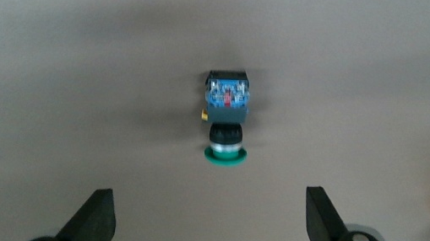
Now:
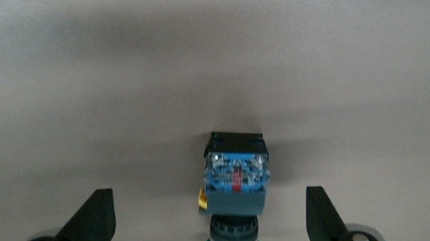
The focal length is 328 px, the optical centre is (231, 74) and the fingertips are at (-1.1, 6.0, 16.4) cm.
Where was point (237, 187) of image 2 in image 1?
[228, 104]
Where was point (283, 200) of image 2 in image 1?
[260, 120]
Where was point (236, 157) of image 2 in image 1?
[226, 83]
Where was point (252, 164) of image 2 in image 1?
[237, 87]
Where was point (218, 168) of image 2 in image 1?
[215, 91]
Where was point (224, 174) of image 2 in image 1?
[219, 94]
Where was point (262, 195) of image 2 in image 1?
[244, 110]
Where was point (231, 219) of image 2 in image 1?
[224, 126]
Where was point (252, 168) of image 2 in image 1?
[237, 90]
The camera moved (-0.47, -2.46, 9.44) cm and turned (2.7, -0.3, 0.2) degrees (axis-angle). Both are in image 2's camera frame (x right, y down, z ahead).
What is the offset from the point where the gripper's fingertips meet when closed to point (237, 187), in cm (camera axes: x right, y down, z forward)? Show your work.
Same point in image 1: (228, 104)
Lens distortion: small
Corrected for the turn = (228, 104) rotated by (-2.7, 0.3, -0.2) degrees = (230, 120)
Disparity in y = 120 − 187 = -67 px
Pixels from centre = 120 − 74 = 46 px
Depth = (focal length × move down − pixels from centre × move ahead) / disparity = (328 × (-2.46) − 46 × 9.44) / (-67) = (-806.88 − 434.24) / (-67) = -1241.12 / (-67) = 18.5 cm
Right of the camera = (x − centre x) × depth / focal length = (237 − 231) × 18.5 / 328 = 0.3 cm
Down from the camera = (y − centre y) × depth / focal length = (187 − 74) × 18.5 / 328 = 6.4 cm
Offset = (right, down, depth) − fingertips = (0.3, 6.4, 18.5) − (-1.1, 6.0, 16.4) = (1.4, 0.4, 2.1) cm
Between the fingers? no
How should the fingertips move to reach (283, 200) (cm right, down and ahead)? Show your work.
Same point in image 1: (260, 120)
Lens distortion: small
Corrected for the turn = (260, 120) rotated by (-2.7, 0.3, -0.2) degrees = (262, 136)
Disparity in y = 136 − 200 = -64 px
Pixels from centre = 136 − 74 = 62 px
Depth = (focal length × move down − pixels from centre × move ahead) / disparity = (328 × (-2.46) − 62 × 9.44) / (-64) = (-806.88 − 585.28) / (-64) = -1392.16 / (-64) = 21.8 cm
Right of the camera = (x − centre x) × depth / focal length = (283 − 231) × 21.8 / 328 = 3.5 cm
Down from the camera = (y − centre y) × depth / focal length = (200 − 74) × 21.8 / 328 = 8.4 cm
Offset = (right, down, depth) − fingertips = (3.5, 8.4, 21.8) − (-1.1, 6.0, 16.4) = (4.6, 2.4, 5.4) cm
Between the fingers? no
